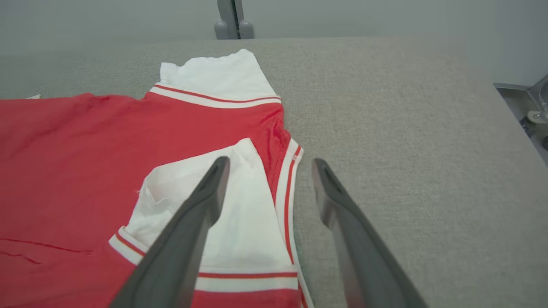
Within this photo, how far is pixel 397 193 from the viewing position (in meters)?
0.197

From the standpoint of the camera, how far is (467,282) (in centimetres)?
16.3

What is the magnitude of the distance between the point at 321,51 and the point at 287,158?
193mm

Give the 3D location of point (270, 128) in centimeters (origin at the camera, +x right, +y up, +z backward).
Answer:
(-0.2, 2.5, -22.6)

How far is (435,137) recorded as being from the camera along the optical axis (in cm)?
22.6

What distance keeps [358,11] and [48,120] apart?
64.9cm

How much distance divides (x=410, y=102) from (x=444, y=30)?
1.573ft

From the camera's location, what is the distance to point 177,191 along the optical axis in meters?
0.188

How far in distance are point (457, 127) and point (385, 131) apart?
87mm

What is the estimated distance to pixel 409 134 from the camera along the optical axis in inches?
8.96

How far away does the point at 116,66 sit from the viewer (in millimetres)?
312

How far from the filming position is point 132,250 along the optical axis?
171 millimetres

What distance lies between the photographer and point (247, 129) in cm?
23.1

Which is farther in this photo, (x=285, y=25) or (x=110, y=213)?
(x=285, y=25)

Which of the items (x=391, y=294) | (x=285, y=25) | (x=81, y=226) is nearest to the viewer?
(x=391, y=294)

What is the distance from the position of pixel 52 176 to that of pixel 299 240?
0.865 feet

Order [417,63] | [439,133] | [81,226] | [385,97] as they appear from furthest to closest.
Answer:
[417,63]
[385,97]
[439,133]
[81,226]

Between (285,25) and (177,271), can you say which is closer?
(177,271)

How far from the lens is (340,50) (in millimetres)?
310

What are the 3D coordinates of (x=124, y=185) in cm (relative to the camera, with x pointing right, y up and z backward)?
(-14.8, -3.4, -20.5)

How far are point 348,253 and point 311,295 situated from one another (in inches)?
5.00

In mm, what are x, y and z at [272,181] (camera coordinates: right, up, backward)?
(-1, -28, -196)

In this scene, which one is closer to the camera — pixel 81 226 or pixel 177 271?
pixel 177 271
